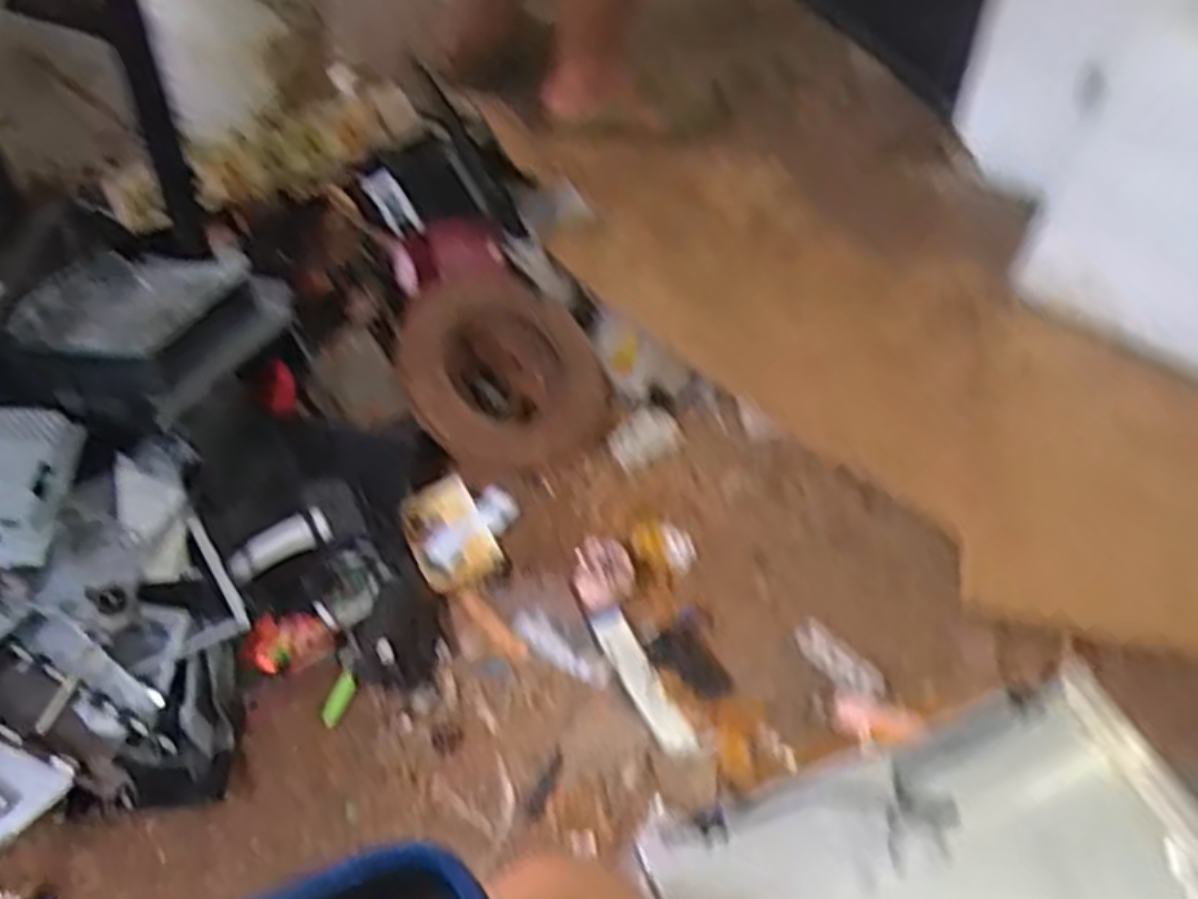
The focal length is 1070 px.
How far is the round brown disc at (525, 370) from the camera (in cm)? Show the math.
Edges: (452, 279), (547, 469)
Physical size ≈ 24.7 cm
Size in the image = √((547 − 452)² + (469 − 279)²) = 212 px
Depth = focal length × physical size ÷ size in the image = 1070 × 24.7 ÷ 212 = 124.7 cm
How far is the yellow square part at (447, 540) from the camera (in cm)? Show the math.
Edges: (426, 485), (476, 584)
Physical size ≈ 12.0 cm
Size in the image = √((476 − 426)² + (584 − 485)²) = 111 px
Depth = focal length × physical size ÷ size in the image = 1070 × 12.0 ÷ 111 = 115.7 cm
